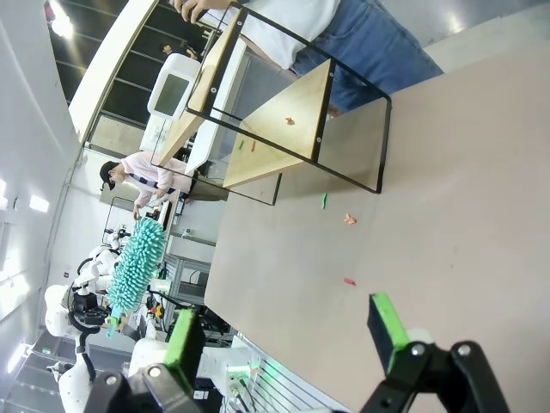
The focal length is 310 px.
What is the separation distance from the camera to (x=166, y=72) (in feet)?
1.570

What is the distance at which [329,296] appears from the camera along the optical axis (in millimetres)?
576

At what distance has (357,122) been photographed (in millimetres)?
647

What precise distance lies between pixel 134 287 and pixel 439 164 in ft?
2.519

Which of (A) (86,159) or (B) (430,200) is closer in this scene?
(B) (430,200)

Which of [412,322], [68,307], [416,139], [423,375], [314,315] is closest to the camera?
[423,375]

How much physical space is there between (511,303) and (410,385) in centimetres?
31.7

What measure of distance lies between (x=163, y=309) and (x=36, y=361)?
351.6 cm

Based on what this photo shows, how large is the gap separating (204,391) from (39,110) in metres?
3.238

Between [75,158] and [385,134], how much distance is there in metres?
5.401

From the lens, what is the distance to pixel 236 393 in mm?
933

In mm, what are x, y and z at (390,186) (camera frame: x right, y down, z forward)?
(202, -46, 518)

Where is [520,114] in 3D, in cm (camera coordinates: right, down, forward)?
(33.8, -13.5, 31.7)

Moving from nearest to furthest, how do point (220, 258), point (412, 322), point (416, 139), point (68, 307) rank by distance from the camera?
point (412, 322)
point (416, 139)
point (68, 307)
point (220, 258)

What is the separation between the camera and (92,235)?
15.277 ft

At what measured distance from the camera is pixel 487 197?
0.348 meters

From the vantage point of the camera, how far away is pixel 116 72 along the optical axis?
4.420m

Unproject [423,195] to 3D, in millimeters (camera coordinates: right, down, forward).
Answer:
(231, -27, 449)

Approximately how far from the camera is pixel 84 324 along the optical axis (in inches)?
31.69

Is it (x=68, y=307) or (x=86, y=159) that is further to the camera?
(x=86, y=159)

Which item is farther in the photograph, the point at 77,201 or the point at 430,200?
the point at 77,201

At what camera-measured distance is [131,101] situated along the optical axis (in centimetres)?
474.9

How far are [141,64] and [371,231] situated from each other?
18.202 feet
